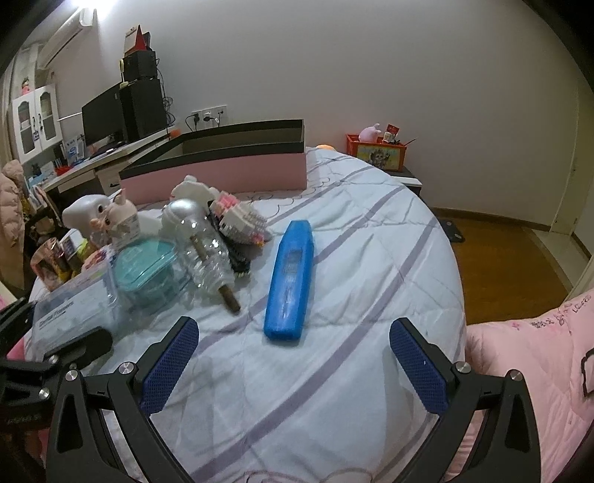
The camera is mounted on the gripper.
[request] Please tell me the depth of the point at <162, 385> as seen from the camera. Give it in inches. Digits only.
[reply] 2.8
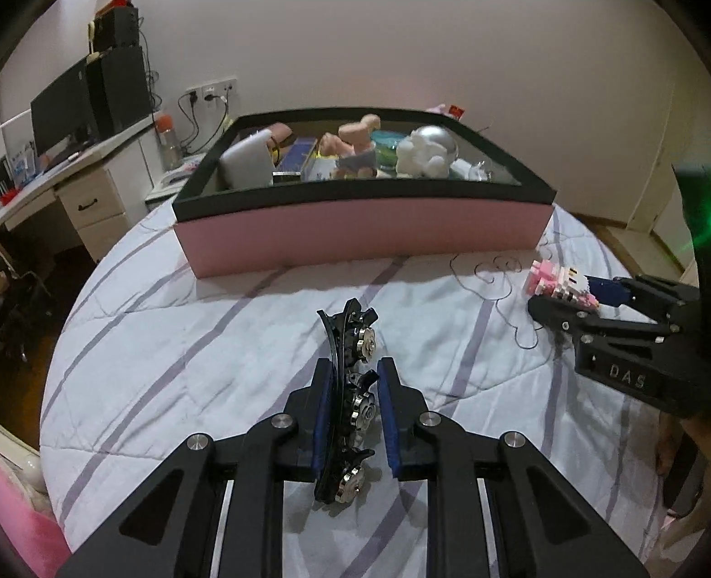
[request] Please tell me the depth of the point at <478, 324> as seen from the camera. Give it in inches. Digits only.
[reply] 6.1
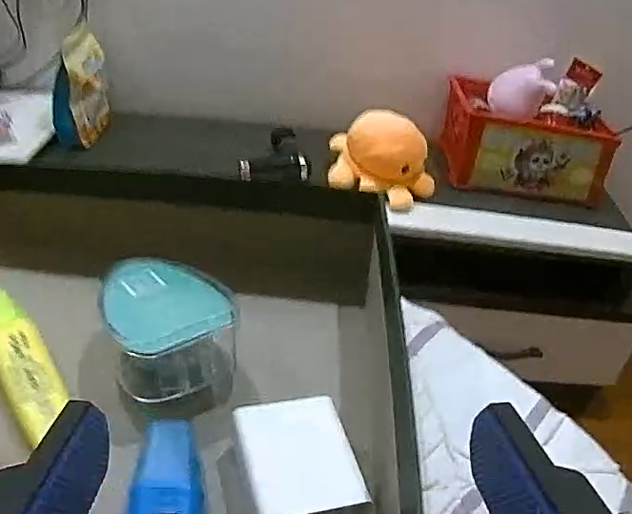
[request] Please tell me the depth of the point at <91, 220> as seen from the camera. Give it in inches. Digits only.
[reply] 11.5
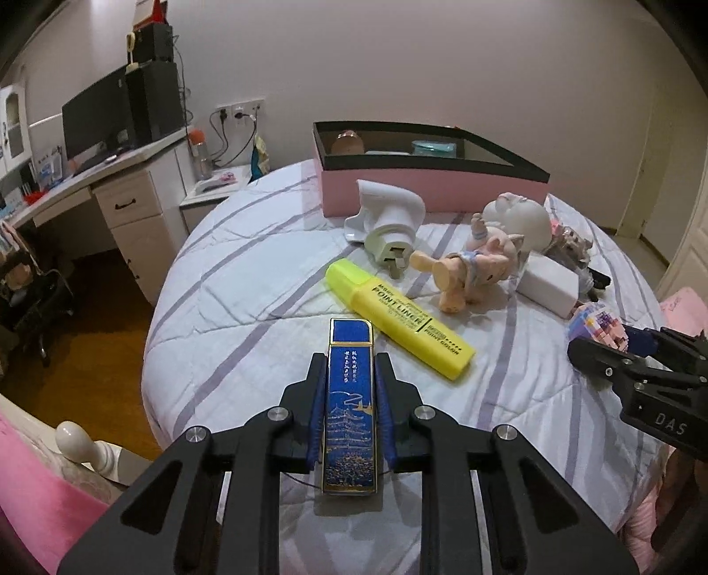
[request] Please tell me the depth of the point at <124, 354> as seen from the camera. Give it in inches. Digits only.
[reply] 35.4
